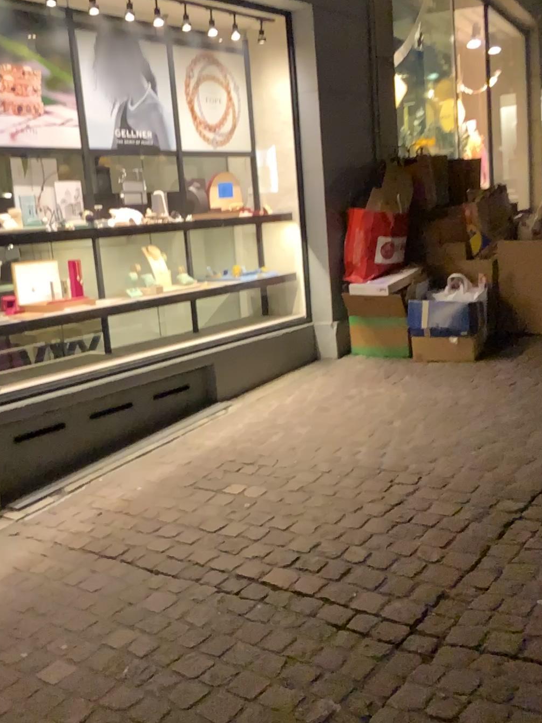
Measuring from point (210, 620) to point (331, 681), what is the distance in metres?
0.51

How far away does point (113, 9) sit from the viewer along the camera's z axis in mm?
4650

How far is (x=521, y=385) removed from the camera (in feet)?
15.1

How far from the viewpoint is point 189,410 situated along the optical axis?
4908mm

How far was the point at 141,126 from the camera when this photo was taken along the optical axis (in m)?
4.91

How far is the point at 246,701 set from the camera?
2262 millimetres

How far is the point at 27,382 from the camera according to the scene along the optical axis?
4042mm

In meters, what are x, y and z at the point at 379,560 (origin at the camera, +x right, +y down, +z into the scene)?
(0.37, 0.68, 2.94)

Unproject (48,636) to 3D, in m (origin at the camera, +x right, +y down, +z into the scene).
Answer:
(-0.70, 0.86, 2.67)

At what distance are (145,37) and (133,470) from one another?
2527 mm

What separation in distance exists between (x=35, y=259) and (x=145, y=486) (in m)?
1.43

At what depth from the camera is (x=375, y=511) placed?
10.9 ft

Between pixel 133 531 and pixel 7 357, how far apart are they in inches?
47.9

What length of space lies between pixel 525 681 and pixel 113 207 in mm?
3441

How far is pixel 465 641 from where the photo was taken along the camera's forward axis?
2.39 metres

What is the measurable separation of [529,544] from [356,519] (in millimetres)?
662

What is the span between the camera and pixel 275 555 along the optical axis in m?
3.05

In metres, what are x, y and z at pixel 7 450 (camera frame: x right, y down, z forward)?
(-1.20, 0.40, 3.89)
